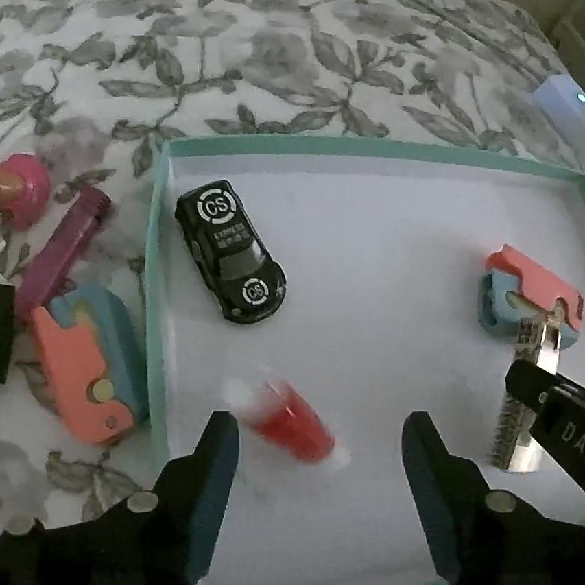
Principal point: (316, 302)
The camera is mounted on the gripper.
Question: Where in 3D space is the black toy car, relative to the camera? Use the camera axes x forward, y right, z up and give the answer in centimetres.
Answer: (17.9, -3.8, 2.7)

Question: What translation vector, in centimetres, points from the camera to the purple bar? Axes: x forward, y right, z up.
Answer: (18.3, -12.8, 3.1)

